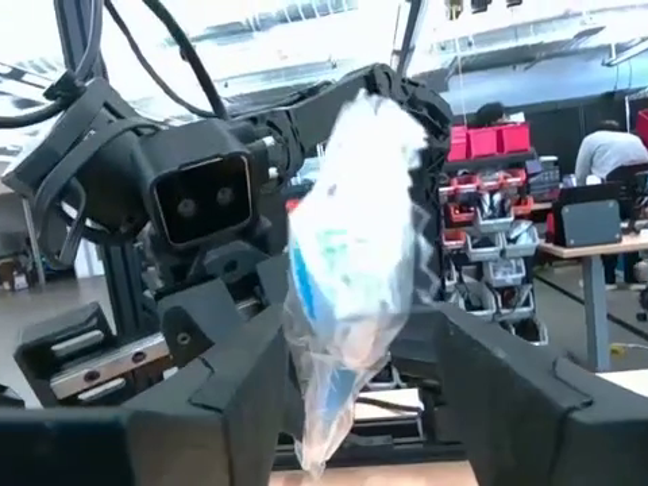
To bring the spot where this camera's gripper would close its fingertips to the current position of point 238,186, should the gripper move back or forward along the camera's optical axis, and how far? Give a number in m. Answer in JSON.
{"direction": "forward", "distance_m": 0.096}

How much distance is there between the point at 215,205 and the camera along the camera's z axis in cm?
20.4

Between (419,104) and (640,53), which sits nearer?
(419,104)

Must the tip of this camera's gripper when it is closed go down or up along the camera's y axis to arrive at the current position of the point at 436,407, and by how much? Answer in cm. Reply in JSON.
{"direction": "down", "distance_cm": 17.5}

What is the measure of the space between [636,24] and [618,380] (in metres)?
4.847

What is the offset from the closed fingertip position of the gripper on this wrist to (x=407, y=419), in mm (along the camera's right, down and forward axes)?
(99, 211, 459)

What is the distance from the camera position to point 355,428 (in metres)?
0.570

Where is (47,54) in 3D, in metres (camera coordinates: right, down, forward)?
(-2.432, -1.657, 3.761)

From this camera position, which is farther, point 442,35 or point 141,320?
point 442,35

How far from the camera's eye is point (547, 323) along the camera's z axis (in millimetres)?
2913

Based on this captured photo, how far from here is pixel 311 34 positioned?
406.1 cm

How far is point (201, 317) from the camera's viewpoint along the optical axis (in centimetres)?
18.4

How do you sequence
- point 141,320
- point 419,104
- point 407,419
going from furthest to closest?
point 407,419, point 141,320, point 419,104

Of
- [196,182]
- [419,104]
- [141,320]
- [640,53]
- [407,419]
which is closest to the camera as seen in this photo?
[196,182]

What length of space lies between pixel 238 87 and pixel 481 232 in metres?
3.545

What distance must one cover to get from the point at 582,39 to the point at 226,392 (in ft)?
17.287

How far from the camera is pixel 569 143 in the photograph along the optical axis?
4345 mm

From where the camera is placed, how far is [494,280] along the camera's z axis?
80.20 inches

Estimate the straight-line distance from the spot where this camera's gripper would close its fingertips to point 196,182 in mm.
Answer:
117

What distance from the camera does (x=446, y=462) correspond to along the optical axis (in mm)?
500

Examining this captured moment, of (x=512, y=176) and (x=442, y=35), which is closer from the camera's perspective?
(x=512, y=176)

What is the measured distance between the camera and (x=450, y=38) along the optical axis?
4.509 metres

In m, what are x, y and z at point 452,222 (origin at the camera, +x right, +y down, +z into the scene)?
(0.613, -0.100, 2.094)

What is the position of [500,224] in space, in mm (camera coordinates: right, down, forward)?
(801, -83, 1999)

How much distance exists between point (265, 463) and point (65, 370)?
0.151m

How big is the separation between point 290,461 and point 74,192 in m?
0.427

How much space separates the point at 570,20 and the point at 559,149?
118.3 centimetres
